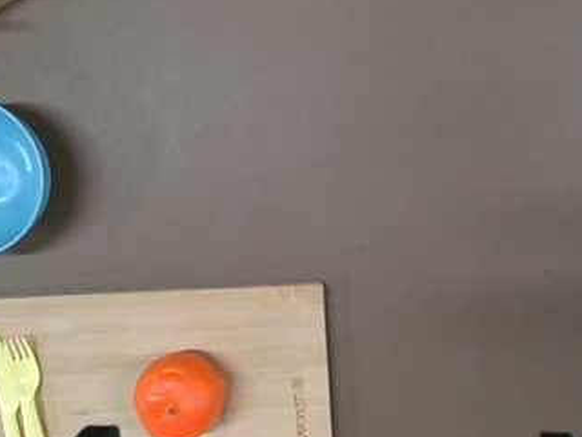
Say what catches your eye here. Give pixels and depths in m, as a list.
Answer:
- orange (180, 397): 0.597 m

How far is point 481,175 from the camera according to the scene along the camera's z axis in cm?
61.5

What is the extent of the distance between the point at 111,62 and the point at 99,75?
0.053 ft

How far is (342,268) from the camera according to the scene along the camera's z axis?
2.092ft

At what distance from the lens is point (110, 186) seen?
0.656 meters

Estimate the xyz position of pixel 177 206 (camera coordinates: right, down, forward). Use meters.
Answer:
(-0.100, -0.011, 0.650)

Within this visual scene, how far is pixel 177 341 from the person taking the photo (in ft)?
2.130

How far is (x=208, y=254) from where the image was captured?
0.651 metres

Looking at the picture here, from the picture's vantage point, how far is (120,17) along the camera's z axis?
0.640 meters

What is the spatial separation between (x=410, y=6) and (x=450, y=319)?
0.282 meters

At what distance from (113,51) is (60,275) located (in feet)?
0.681

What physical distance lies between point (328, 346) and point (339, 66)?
251 millimetres

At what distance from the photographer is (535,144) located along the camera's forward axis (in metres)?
0.607

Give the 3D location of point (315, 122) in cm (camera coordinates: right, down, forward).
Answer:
(2.3, -8.5, 62.8)

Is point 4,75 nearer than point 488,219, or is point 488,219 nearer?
point 488,219

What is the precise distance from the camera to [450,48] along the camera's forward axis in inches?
23.95
